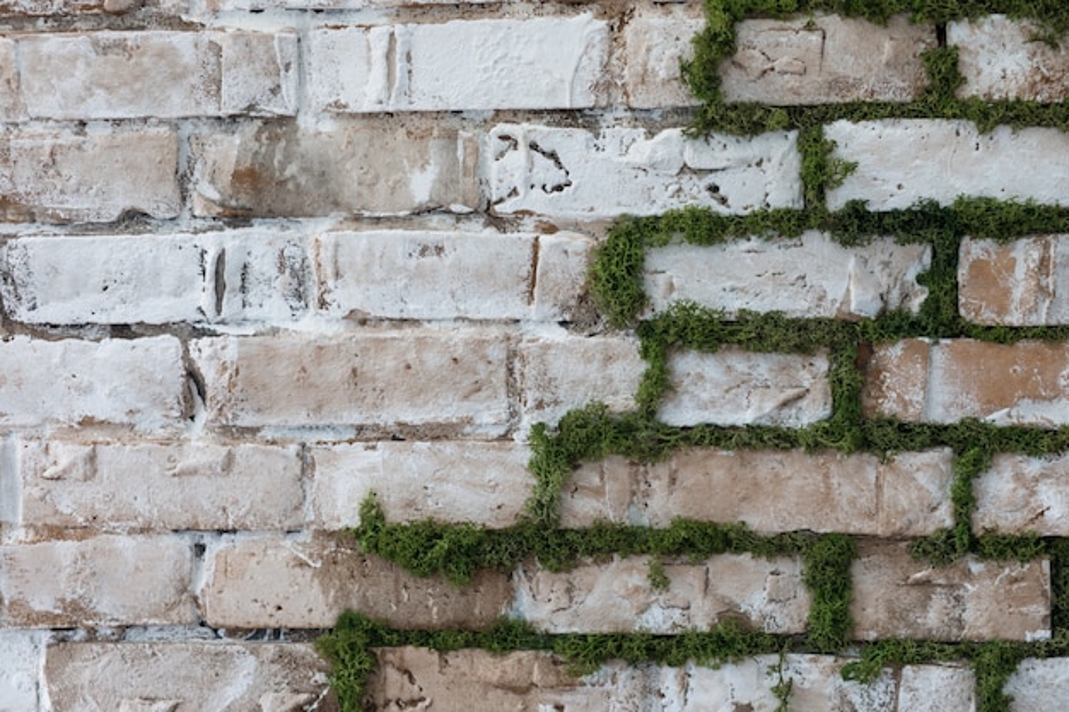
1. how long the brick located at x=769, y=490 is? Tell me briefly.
Around 10.2 inches long.
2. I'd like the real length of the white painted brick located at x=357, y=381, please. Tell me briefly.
around 8.1 inches
